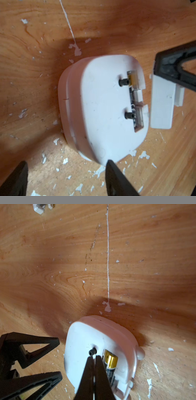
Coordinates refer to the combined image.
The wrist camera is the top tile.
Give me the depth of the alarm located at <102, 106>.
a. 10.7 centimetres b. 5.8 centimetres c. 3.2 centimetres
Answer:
a
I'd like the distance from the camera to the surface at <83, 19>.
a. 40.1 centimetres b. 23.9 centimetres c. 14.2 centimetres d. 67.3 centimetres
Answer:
c
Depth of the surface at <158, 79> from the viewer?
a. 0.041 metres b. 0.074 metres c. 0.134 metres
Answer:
c
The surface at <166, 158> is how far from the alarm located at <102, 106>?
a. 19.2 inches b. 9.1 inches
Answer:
b
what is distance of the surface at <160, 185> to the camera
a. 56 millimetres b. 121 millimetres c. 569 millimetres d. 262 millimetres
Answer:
d
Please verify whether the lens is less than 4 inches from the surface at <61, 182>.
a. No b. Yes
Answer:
a
